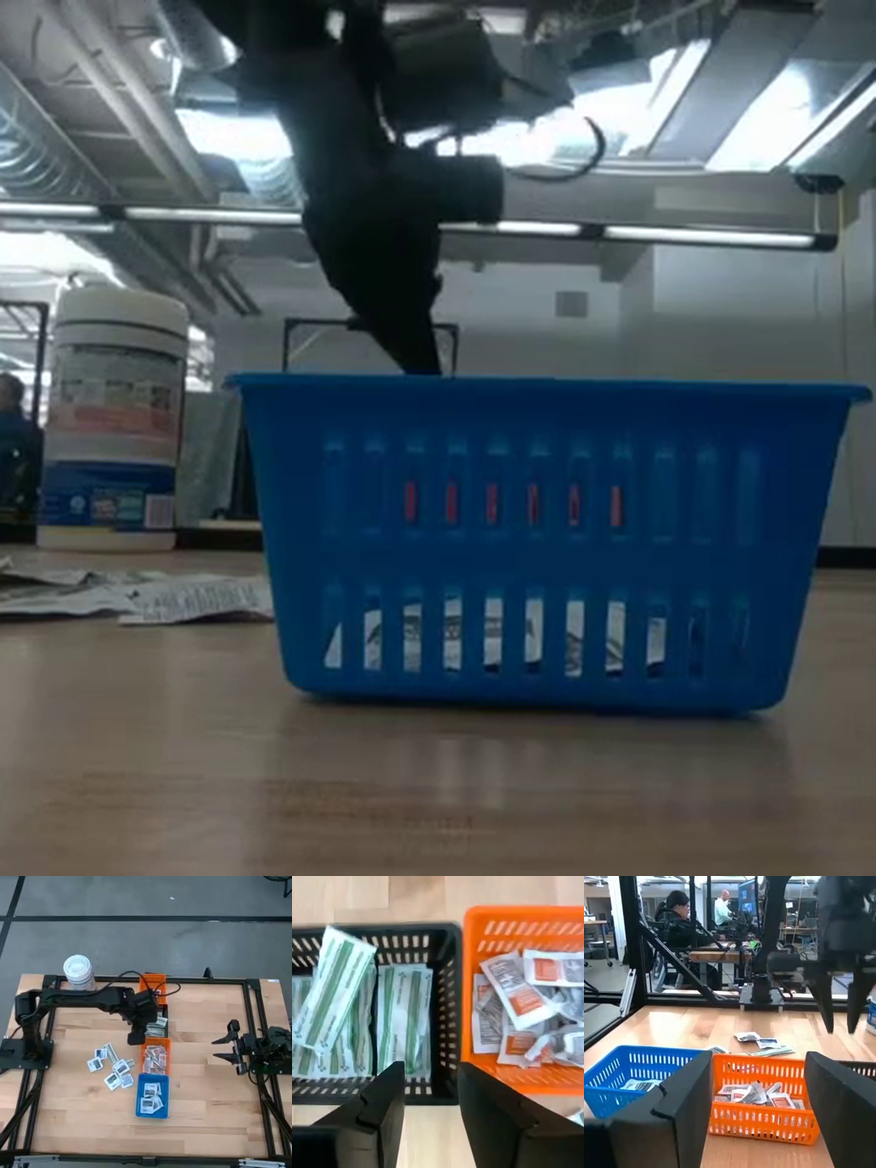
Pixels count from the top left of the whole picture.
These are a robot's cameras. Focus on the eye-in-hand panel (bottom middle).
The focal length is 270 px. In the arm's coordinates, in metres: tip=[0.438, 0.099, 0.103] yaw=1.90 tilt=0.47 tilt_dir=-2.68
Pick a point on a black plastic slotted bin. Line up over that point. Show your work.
Black plastic slotted bin: at (389, 950)
Going straight down, the gripper lands at: (430, 1067)
Gap right in the image ≈ -0.027 m
Gap up in the image ≈ 0.081 m
Image right, in the arm's axes = (cos(yaw), sin(yaw)) = (cos(1.90), sin(1.90)) = (-0.323, 0.946)
Image up, in the arm's axes = (-sin(yaw), cos(yaw)) = (-0.946, -0.323)
Move = gap right * image right + gap up * image up = -0.027 * (-0.323, 0.946) + 0.081 * (-0.946, -0.323) = (-0.068, -0.052) m
Goal = tip + move = (0.438, 0.099) + (-0.068, -0.052) = (0.370, 0.047) m
Distance to move = sqrt((-0.068)^2 + (-0.052)^2) = 0.086 m
Already lined up (within 0.02 m)? 0.086 >= 0.02, so no
